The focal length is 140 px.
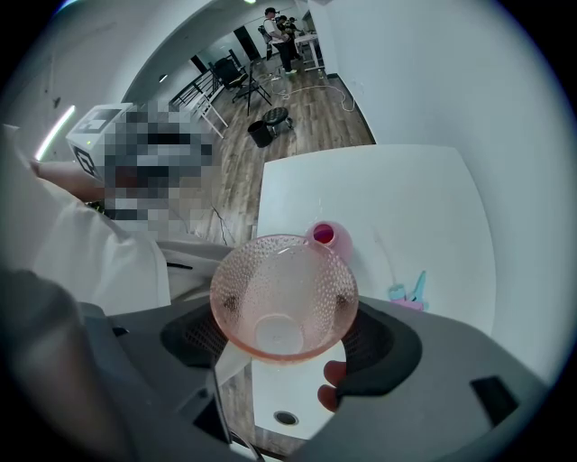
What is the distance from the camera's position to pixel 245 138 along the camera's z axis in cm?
184.1

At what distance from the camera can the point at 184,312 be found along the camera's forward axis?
1.81 inches

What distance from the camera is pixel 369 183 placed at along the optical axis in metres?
0.295

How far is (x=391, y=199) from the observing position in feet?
0.874

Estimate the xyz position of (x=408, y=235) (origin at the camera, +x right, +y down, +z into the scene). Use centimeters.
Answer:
(26.1, 1.5, 23.4)

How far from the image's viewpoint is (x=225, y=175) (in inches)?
67.54

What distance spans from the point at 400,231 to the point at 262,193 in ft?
1.179

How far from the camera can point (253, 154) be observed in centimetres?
165.7

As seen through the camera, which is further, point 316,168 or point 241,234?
point 241,234

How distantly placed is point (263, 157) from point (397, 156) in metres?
1.579

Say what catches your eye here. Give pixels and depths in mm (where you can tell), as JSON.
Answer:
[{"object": "pink dimpled see-through cup", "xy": [282, 293]}, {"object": "white table", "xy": [397, 198], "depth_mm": 262}, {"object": "round pink container", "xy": [330, 236], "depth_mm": 153}]

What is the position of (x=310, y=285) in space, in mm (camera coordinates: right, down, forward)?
(13, 30, 68)

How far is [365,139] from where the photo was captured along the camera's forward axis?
3.899 ft

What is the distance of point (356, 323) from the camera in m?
0.060

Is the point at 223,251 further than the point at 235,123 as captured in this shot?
No

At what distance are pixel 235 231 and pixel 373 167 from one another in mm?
1330

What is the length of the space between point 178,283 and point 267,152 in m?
1.728

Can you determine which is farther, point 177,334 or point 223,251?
point 223,251
